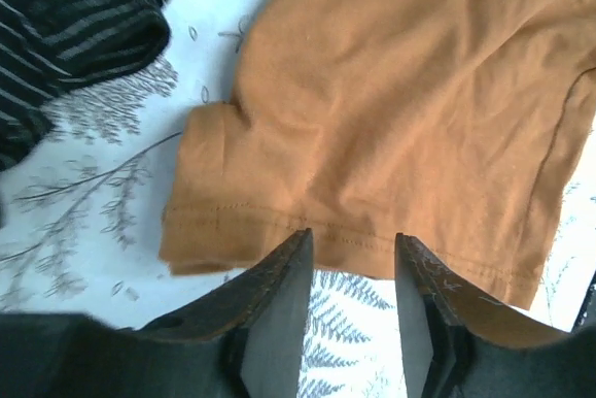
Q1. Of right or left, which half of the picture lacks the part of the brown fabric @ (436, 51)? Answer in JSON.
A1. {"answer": "left"}

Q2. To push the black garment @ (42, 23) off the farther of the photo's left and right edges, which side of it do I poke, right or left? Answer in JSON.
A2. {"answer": "left"}

